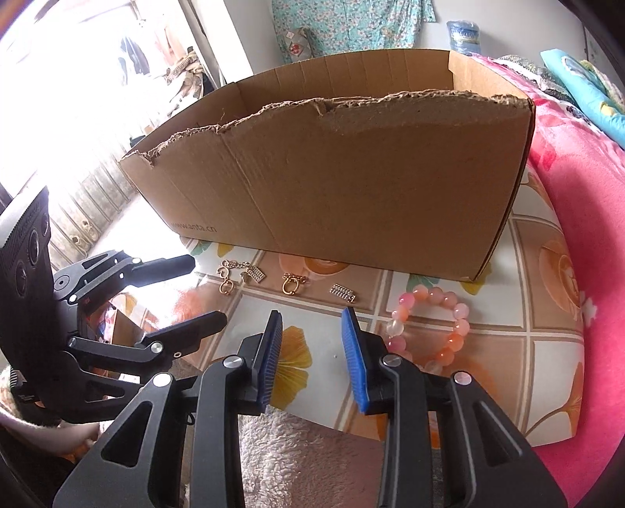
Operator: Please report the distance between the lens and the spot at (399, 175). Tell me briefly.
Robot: Looks like 9.5 centimeters.
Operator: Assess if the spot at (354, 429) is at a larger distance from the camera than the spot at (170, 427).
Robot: Yes.
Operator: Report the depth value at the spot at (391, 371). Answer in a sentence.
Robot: I'd estimate 8.0 centimeters.
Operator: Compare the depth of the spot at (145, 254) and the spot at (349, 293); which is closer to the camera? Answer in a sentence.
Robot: The spot at (349, 293) is in front.
